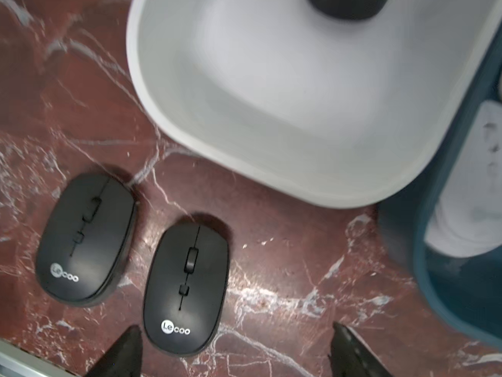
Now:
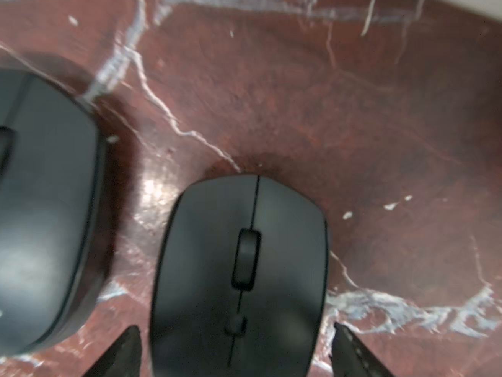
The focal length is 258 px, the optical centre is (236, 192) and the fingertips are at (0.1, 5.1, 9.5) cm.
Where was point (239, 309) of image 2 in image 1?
[186, 282]
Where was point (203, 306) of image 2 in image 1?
[170, 280]
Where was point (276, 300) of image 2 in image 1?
[203, 279]
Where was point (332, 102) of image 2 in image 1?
[235, 194]
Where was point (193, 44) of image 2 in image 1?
[178, 167]
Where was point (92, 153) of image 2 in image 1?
[130, 210]
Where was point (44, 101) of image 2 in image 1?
[114, 187]
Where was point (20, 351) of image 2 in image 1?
[80, 301]
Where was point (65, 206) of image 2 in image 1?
[115, 232]
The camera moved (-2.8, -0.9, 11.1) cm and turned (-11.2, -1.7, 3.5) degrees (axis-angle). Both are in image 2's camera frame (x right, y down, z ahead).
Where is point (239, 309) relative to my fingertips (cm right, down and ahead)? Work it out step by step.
Same point in image 1: (186, 282)
Lens distortion: small
Without the rotation = (186, 282) rotated by (11.2, 1.7, -3.5) degrees = (200, 231)
Parallax in y = 231 - 309 = -78 px
Pixels from centre = 231 - 192 = 39 px
Depth = (focal length * move down - pixels from centre * move ahead) / parallax = (258 * (-0.9) - 39 * 11.1) / (-78) = (-232.2 - 432.9) / (-78) = -665.1 / (-78) = 8.5 cm
Right of the camera: about 0.1 cm
Down from the camera: about 3.6 cm
Offset = (right, down, depth) - fingertips = (0.1, 3.6, 8.5) - (0.1, 5.1, 9.5) = (0.0, -1.5, -1.0) cm
Between the fingers? maybe
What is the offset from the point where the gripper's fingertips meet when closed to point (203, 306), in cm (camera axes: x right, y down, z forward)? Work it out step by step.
Same point in image 1: (170, 280)
Lens distortion: small
Without the rotation = (170, 280) rotated by (11.2, 1.7, -3.5) degrees = (185, 230)
Parallax in y = 230 - 306 = -76 px
Pixels from centre = 230 - 192 = 38 px
Depth = (focal length * move down - pixels from centre * move ahead) / parallax = (258 * (-0.9) - 38 * 11.1) / (-76) = (-232.2 - 421.8) / (-76) = -654 / (-76) = 8.6 cm
Right of the camera: about -1.1 cm
Down from the camera: about 3.5 cm
Offset = (right, down, depth) - fingertips = (-1.1, 3.5, 8.6) - (0.1, 5.1, 9.5) = (-1.2, -1.6, -0.9) cm
Between the fingers? maybe
